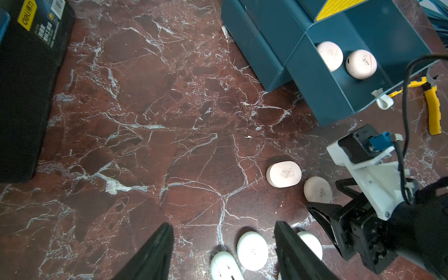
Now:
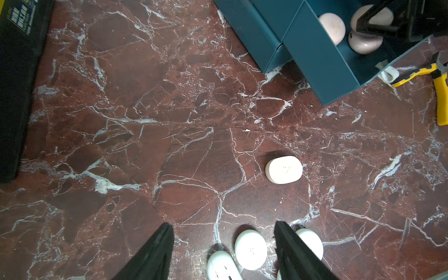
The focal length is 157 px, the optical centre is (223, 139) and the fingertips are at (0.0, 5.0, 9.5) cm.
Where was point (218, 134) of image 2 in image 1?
[221, 140]
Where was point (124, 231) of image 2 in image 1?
[132, 231]
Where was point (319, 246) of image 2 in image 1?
[318, 249]
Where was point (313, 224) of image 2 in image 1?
[313, 228]
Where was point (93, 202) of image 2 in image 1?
[103, 202]
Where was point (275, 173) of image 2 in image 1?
[276, 177]
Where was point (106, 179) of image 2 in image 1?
[116, 181]
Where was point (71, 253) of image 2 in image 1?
[81, 250]
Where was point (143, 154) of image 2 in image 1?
[151, 158]
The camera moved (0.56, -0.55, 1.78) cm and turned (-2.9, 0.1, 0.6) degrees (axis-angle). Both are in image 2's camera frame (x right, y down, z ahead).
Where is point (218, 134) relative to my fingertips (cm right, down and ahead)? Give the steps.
Same point in image 1: (221, 140)
Lens distortion: small
Corrected for the turn = (221, 140) rotated by (2.9, -0.1, -0.6) degrees = (221, 132)
Shift in x = 221 - 218 = 3 px, too small to triangulate
Depth by eye ~ 28.4 cm
Right of the camera = (x - centre x) * depth / focal length = (218 - 223) * 28.4 / 157 = -0.9 cm
Down from the camera = (y - centre y) * depth / focal length = (134 - 139) * 28.4 / 157 = -0.9 cm
From the fingertips = (right, down, depth) - fingertips = (-0.9, -0.9, 28.4) - (0.0, 5.0, 9.5) = (-0.9, -5.9, 18.9) cm
Between the fingers? no
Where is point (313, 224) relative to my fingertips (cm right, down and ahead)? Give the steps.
Same point in image 1: (313, 228)
Lens distortion: small
Corrected for the turn = (313, 228) rotated by (2.9, -0.1, -0.6) degrees = (311, 217)
Shift in y = 217 - 224 = -7 px, too small to triangulate
Depth by eye ~ 26.9 cm
Right of the camera ~ 15.5 cm
Down from the camera ~ 13.7 cm
From the fingertips = (right, down, depth) - fingertips = (15.5, 13.7, 26.9) - (0.0, 5.0, 9.5) = (15.5, 8.7, 17.4) cm
Between the fingers? no
